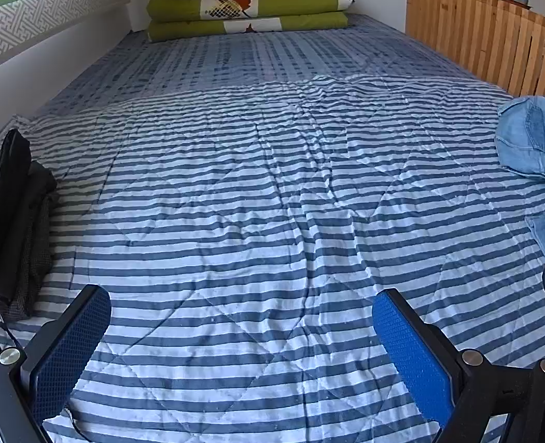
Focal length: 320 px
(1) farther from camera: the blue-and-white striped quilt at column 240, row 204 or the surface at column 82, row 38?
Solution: the surface at column 82, row 38
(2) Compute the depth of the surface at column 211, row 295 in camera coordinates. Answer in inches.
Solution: 13.6 in
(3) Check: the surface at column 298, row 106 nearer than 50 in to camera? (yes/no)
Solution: yes
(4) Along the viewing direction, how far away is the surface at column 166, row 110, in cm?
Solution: 68.6 cm
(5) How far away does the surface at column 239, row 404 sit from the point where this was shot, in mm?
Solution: 262 mm
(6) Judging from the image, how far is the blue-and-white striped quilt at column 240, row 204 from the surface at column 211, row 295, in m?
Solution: 0.149 m
